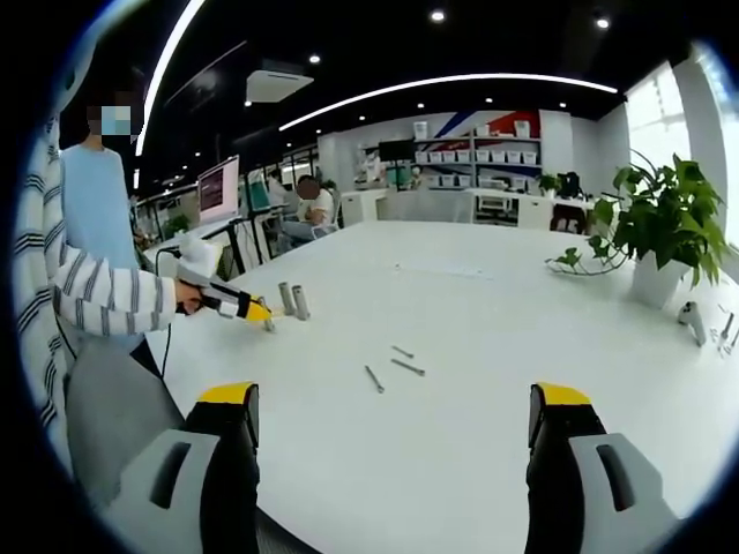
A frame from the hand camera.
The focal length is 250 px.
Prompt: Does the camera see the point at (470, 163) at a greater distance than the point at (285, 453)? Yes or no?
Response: Yes

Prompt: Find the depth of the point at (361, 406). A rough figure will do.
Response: Roughly 25 cm

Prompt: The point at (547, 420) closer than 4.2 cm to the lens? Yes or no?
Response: No

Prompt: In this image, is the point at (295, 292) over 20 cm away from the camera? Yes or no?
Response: Yes

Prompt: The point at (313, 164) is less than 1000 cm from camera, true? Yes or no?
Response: Yes

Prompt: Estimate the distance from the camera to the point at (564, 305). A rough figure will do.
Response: Roughly 38 cm

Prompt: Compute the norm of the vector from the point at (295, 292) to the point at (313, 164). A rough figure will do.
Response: Roughly 653 cm

